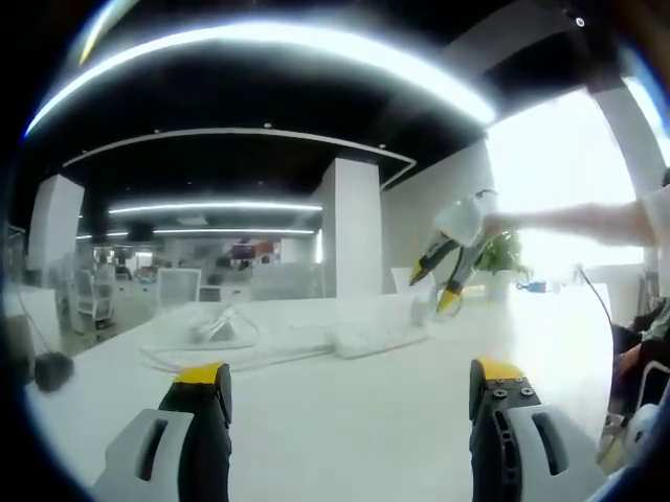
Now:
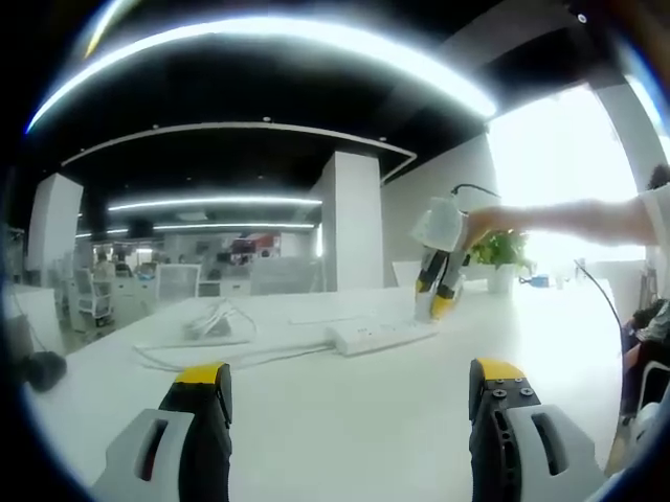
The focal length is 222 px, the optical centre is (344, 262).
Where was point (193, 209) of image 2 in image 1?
[193, 214]
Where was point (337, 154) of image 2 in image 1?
[337, 160]
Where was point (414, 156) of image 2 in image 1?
[413, 163]
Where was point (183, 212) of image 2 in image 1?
[184, 217]
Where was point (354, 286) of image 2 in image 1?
[353, 292]
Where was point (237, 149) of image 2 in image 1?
[237, 154]
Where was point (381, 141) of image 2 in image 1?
[381, 148]
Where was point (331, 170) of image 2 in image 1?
[331, 177]
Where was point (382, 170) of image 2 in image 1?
[382, 177]
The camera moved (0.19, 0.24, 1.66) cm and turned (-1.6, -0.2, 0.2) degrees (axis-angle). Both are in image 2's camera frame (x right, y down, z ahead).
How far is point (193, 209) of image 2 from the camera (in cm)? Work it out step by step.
Match in image 1: (193, 214)
Lens distortion: too large to triangulate
Estimated depth ≈ 395.7 cm
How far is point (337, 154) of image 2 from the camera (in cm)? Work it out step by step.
Match in image 1: (337, 160)
Lens distortion: too large to triangulate
Estimated depth ≈ 297.3 cm
